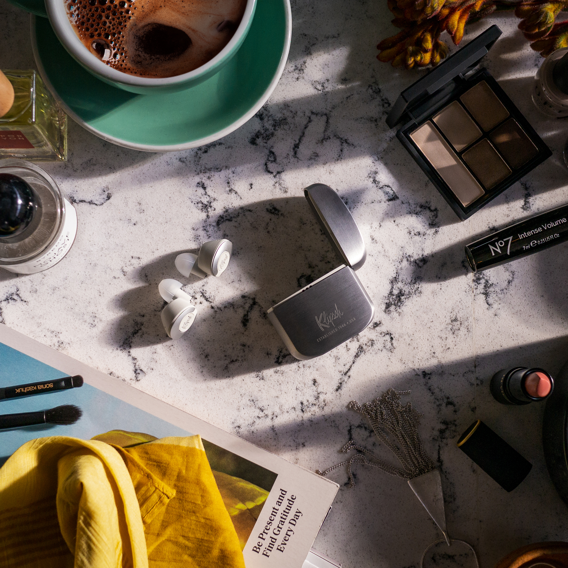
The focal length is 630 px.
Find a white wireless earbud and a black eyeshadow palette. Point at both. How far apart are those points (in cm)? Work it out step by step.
White wireless earbud: pixel (176, 308), depth ≈ 31.6 cm
Black eyeshadow palette: pixel (467, 129), depth ≈ 33.9 cm
Gap in the image plane ≈ 17.9 cm
Depth gap = 33.9 - 31.6 = 2.3 cm
Total distance = √(gap in the image plane² + depth gap²) = √(17.9² + 2.3²) = 18.0 cm
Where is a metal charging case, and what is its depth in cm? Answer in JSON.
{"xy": [328, 292], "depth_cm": 31.9}
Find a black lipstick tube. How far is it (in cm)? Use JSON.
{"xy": [518, 385], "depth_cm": 31.9}
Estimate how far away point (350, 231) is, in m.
0.322
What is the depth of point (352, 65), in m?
0.338
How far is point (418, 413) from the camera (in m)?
0.338
